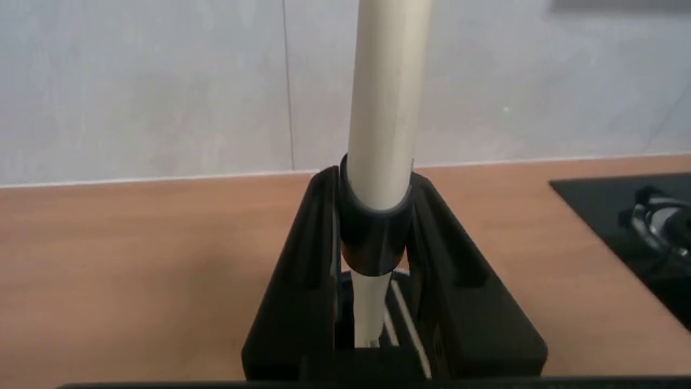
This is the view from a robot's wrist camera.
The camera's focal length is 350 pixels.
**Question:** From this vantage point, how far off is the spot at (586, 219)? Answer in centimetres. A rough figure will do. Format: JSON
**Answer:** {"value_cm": 64}

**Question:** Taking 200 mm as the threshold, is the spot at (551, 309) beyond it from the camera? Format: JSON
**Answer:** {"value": true}

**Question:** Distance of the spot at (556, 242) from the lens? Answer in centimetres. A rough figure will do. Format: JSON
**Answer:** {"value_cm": 59}

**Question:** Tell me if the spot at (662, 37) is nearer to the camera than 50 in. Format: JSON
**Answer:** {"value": true}

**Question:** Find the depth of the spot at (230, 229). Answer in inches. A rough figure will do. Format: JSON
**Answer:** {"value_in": 21}

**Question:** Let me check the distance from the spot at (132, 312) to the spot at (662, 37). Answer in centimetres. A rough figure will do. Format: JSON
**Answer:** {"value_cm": 98}

